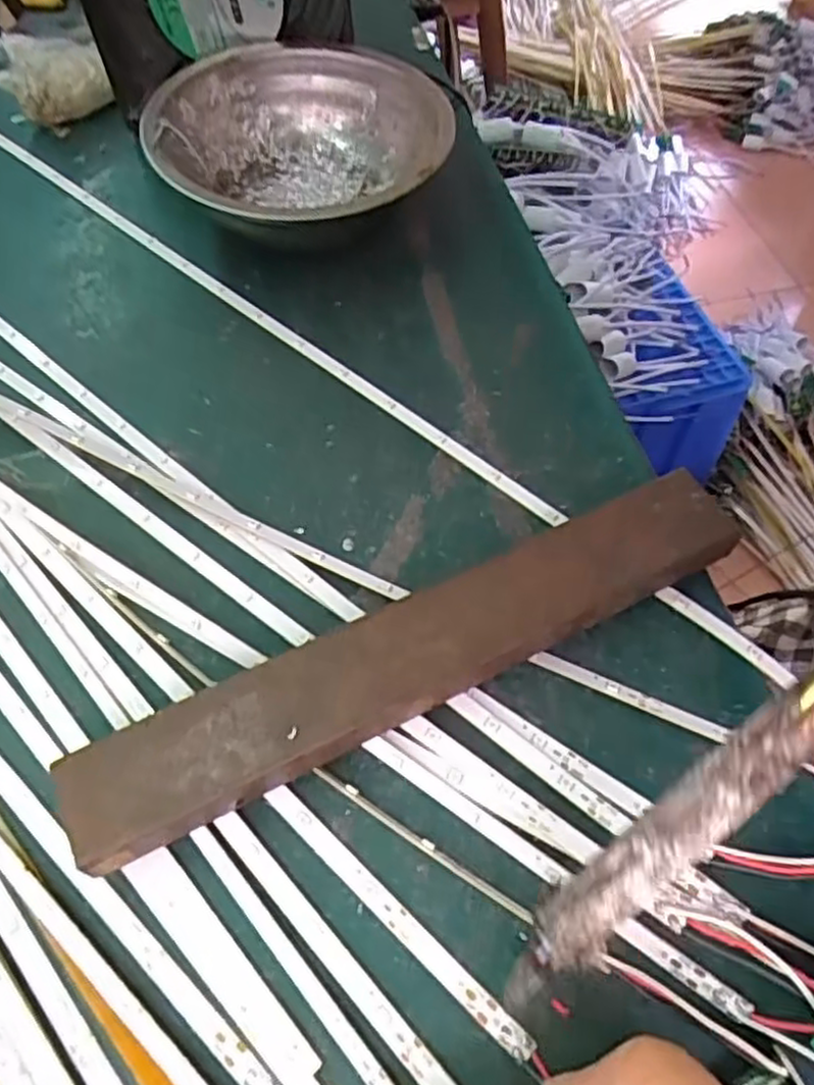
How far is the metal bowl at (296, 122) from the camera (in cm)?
33.3
